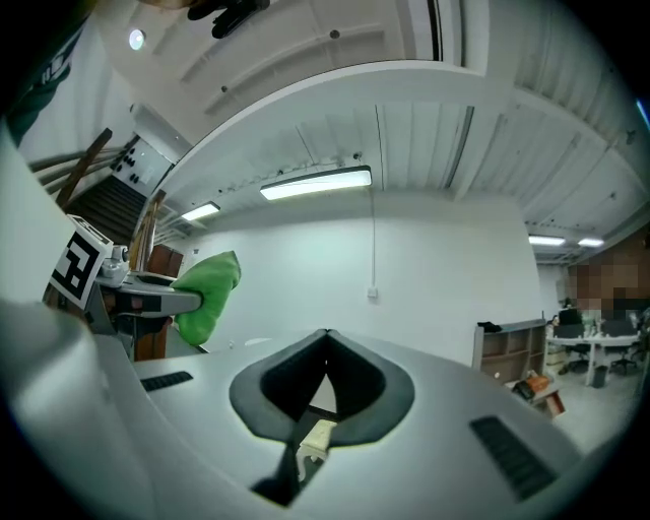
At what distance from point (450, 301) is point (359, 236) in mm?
1115

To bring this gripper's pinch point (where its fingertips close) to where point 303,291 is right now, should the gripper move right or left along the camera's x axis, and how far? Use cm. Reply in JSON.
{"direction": "left", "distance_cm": 23.4}

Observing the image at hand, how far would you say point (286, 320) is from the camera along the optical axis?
160.7 centimetres

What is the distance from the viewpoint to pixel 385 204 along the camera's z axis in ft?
5.485

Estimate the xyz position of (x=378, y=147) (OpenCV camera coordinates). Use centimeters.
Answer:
(51.2, -105.7, 124.3)

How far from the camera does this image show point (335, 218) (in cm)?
183.7

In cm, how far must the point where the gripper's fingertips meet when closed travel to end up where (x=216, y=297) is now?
14.3

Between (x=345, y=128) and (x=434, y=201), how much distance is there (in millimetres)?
1229

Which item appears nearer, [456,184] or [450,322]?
[450,322]

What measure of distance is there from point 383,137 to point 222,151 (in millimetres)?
1551

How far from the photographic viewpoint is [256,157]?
1491mm

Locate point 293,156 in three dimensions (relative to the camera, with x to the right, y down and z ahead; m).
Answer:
(-0.347, -1.097, 1.473)

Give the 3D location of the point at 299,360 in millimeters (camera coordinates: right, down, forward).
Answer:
(-15, 58, 77)

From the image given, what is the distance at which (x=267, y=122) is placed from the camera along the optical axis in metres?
0.929

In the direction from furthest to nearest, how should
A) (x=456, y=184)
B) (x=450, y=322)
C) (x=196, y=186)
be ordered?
(x=196, y=186)
(x=456, y=184)
(x=450, y=322)

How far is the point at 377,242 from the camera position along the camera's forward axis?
5.114ft

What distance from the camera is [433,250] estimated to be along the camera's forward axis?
132.7 centimetres

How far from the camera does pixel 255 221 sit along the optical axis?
236.6 cm

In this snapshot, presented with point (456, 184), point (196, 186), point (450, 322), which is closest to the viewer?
point (450, 322)

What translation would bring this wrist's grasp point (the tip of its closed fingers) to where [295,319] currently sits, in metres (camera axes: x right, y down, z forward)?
(-0.318, 0.618, 1.476)

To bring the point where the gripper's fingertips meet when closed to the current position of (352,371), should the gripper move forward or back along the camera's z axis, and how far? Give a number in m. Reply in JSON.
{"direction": "back", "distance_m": 0.031}

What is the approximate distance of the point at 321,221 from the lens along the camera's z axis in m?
1.894

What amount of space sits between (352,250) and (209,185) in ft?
7.798

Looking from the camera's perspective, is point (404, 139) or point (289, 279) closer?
point (404, 139)

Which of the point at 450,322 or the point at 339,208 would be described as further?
the point at 339,208

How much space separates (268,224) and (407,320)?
7.095 feet

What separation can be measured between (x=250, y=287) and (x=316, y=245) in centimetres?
108.2
